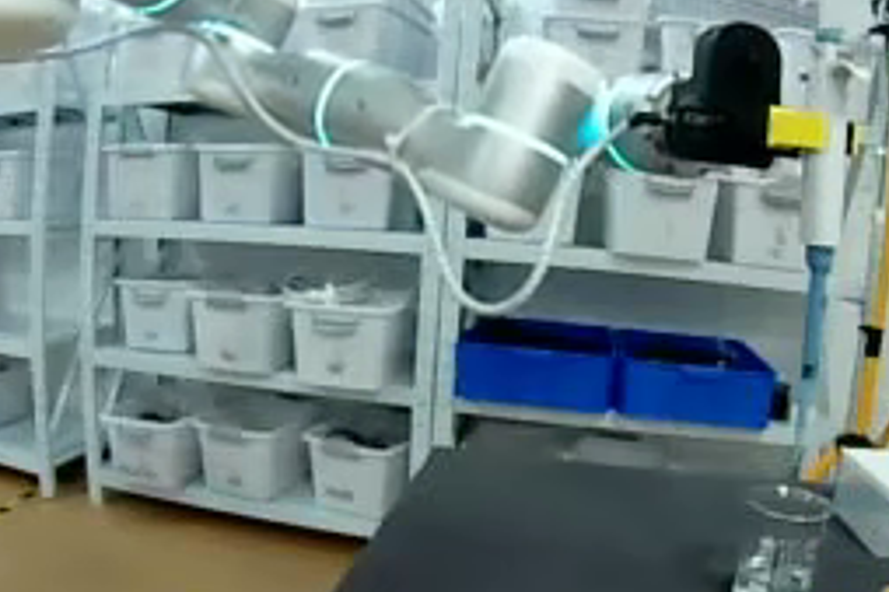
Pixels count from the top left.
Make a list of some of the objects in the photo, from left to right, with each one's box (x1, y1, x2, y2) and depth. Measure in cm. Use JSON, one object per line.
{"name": "white storage bin", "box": [102, 144, 200, 221], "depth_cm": 206.7}
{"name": "white storage bin", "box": [116, 277, 200, 354], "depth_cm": 220.1}
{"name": "white storage bin", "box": [192, 287, 290, 375], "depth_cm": 203.5}
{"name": "white storage bin", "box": [196, 144, 301, 224], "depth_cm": 205.2}
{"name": "white storage bin", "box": [196, 406, 308, 501], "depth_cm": 215.4}
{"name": "white storage bin", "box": [287, 291, 413, 392], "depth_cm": 194.1}
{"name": "white storage bin", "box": [304, 427, 410, 518], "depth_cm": 213.0}
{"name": "white storage bin", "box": [304, 151, 416, 231], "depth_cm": 199.8}
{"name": "blue plastic bin", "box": [455, 319, 616, 413], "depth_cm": 190.5}
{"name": "white storage bin", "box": [542, 14, 644, 77], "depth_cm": 187.6}
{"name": "white storage bin", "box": [592, 168, 718, 259], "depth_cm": 179.4}
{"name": "blue plastic bin", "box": [616, 333, 777, 431], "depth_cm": 184.8}
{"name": "white storage bin", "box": [714, 161, 805, 270], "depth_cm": 180.4}

